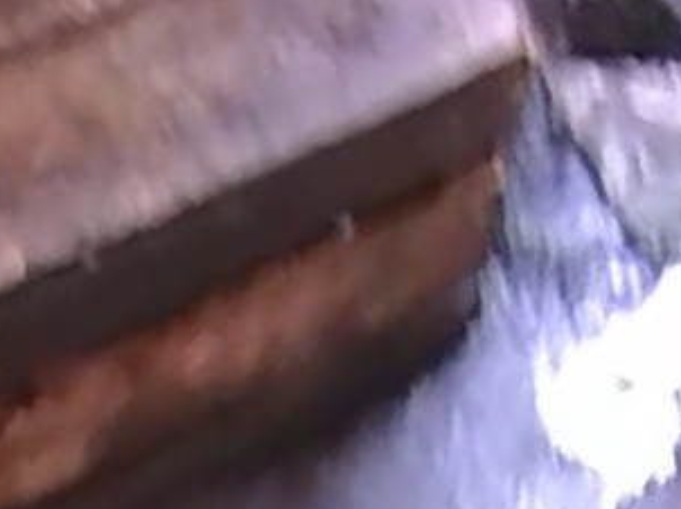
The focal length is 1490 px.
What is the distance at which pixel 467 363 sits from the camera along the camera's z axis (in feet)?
4.21

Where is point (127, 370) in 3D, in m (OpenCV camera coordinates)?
(-0.145, 0.079, 1.010)

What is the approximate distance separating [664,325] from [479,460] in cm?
27.3

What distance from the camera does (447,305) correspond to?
1.25m

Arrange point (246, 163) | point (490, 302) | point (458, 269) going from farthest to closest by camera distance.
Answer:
point (490, 302) → point (458, 269) → point (246, 163)

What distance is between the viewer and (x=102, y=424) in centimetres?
102.5

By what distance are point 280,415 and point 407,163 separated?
0.714ft

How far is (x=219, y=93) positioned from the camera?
3.403ft

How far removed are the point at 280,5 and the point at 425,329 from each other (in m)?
0.29

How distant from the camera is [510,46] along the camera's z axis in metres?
1.10

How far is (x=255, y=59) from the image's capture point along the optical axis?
1.08 metres

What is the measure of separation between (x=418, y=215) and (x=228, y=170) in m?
0.23

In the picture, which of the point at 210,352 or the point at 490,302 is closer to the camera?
the point at 210,352

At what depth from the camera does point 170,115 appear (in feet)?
3.29

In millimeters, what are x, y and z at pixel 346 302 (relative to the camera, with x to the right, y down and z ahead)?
(4, 37, 1126)

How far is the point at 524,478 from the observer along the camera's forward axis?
1.20 metres

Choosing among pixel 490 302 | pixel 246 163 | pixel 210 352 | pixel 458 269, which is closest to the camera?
pixel 246 163

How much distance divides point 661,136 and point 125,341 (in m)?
0.77

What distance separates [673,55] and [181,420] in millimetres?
827

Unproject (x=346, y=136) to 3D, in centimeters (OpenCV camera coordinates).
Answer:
(0.4, -8.2, 103.0)

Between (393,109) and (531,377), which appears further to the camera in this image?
(531,377)

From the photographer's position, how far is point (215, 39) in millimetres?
1106
